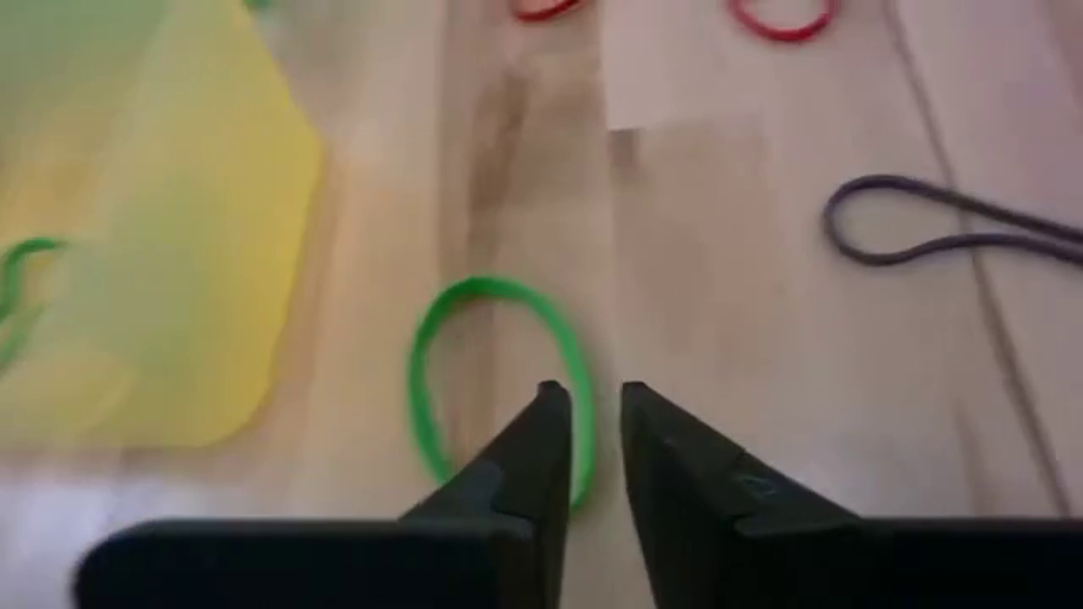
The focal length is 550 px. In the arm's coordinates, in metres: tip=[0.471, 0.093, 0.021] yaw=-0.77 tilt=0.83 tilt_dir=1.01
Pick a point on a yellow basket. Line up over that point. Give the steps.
Yellow basket: pixel (159, 146)
Spot straight below the gripper: (612, 434)
Error right in the picture: about -0.086 m
Error up in the picture: about 0.053 m
Picture right, in the arm's axes = (cos(yaw), sin(yaw)) = (cos(-0.77), sin(-0.77)) = (0.718, -0.696)
Picture up, in the arm's axes = (-sin(yaw), cos(yaw)) = (0.696, 0.718)
Move = error right * picture right + error up * picture up = -0.086 * (0.718, -0.696) + 0.053 * (0.696, 0.718) = (-0.025, 0.098) m
Target = tip + move = (0.471, 0.093) + (-0.025, 0.098) = (0.446, 0.191) m
Length of the move = sqrt((-0.025)^2 + 0.098^2) = 0.101 m
Lined up already (within 0.02 m)? 0.101 >= 0.02, so no
